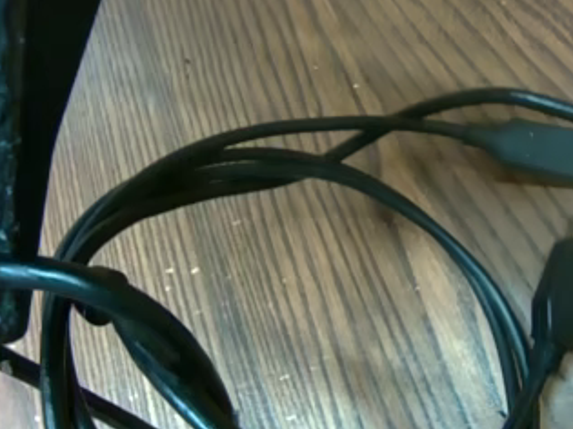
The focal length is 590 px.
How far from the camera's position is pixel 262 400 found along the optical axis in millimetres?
188

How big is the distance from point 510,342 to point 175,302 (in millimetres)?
117

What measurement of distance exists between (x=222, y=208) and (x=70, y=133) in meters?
0.093

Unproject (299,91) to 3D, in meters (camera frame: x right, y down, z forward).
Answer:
(0.006, -0.046, 0.226)

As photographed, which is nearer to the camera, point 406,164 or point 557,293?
point 557,293

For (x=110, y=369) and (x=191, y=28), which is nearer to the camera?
(x=110, y=369)

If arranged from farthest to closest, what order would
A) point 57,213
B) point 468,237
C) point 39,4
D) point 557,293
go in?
point 57,213 > point 468,237 > point 557,293 > point 39,4

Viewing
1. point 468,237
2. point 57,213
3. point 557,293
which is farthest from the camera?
point 57,213

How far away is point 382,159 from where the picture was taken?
0.656 ft

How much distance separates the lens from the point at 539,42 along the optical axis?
0.190 m

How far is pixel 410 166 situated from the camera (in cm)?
19.4

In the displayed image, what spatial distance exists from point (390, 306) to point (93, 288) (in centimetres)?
11.1

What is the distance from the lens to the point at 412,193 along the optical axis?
0.191 meters

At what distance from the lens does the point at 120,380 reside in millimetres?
214

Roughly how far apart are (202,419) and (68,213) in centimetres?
18.6

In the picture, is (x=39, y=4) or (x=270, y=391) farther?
(x=270, y=391)

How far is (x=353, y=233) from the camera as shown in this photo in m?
0.195

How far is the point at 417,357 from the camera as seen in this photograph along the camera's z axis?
17.0 centimetres

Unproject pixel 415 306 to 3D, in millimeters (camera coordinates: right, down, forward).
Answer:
(40, 28, 176)

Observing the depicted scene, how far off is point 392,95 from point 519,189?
5.8 cm

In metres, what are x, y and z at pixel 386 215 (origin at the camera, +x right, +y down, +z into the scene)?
(0.033, 0.000, 0.192)

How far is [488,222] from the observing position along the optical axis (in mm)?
176

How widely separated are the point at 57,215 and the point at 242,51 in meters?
0.102
